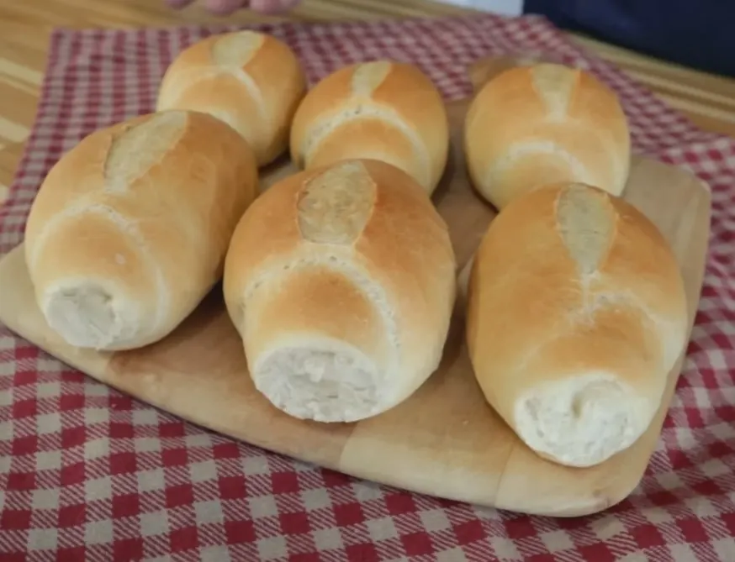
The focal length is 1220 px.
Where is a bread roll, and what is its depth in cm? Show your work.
Location: (575, 322)
Endpoints: (568, 183), (583, 465)
Span in pixels = √((583 - 568)² + (465 - 183)²) = 282 px
Actual span ≈ 10.3 cm
Depth = focal length · actual span / span in pixels = 1220 · 10.3 / 282 = 44.6 cm
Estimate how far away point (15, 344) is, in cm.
50.2
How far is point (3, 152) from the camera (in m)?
0.639
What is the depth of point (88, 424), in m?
0.468
